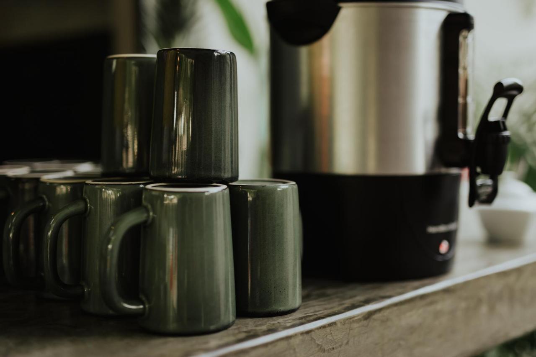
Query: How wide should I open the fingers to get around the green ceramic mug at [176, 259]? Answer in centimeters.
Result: About 10.0 cm across.
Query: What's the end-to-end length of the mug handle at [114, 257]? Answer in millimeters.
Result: 75 mm.
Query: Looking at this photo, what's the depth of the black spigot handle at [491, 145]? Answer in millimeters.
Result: Looks like 829 mm.
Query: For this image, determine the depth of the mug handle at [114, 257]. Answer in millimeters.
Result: About 645 mm.
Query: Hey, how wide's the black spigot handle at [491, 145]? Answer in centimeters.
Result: Somewhere near 3.4 cm.
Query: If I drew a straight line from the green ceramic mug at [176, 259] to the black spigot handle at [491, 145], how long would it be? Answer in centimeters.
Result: Around 35.4 cm, point to point.
